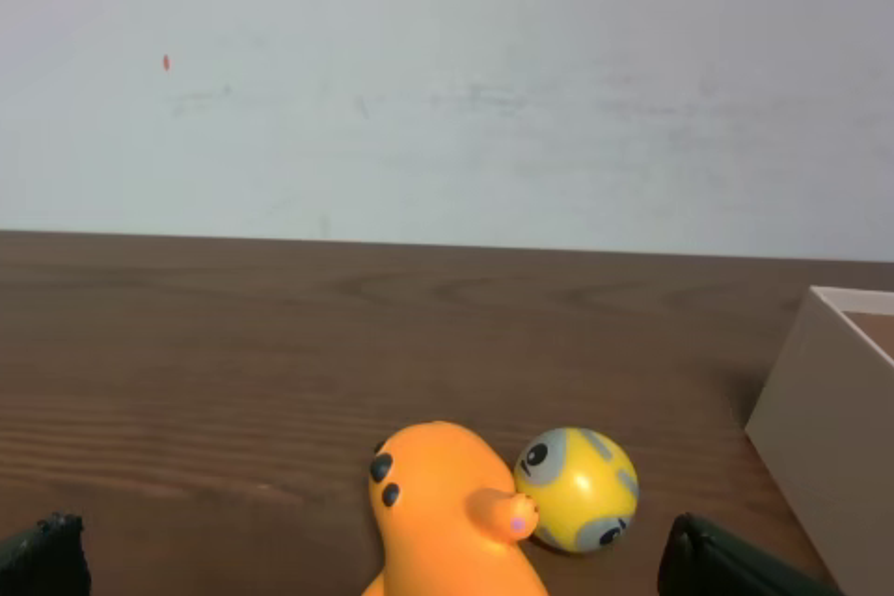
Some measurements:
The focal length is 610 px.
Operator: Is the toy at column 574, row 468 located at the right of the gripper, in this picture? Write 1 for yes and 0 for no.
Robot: 1
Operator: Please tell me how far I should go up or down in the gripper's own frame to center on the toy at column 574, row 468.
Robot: Down by 10.7 centimetres
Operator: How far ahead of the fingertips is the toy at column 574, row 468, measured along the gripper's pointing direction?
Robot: About 15.5 centimetres
